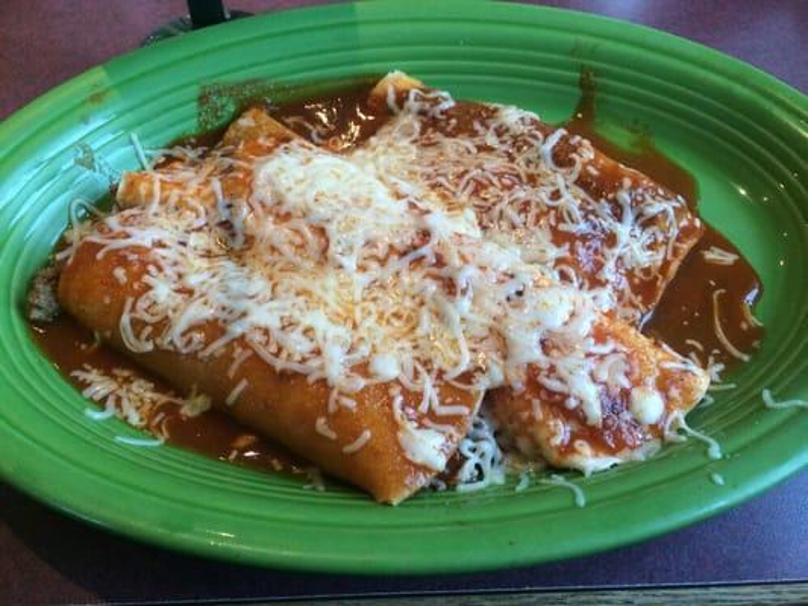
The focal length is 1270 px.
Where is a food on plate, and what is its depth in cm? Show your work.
Position in the image: (400, 291)
Endpoints: (59, 250), (705, 373)
Size in pixels = √((705 - 59)² + (373 - 250)²) = 658 px
Real size ≈ 25.0 cm
Depth = focal length · real size / size in pixels = 1270 · 25.0 / 658 = 48.3 cm
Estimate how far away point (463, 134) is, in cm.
56.2
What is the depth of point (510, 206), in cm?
51.9
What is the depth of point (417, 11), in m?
0.614
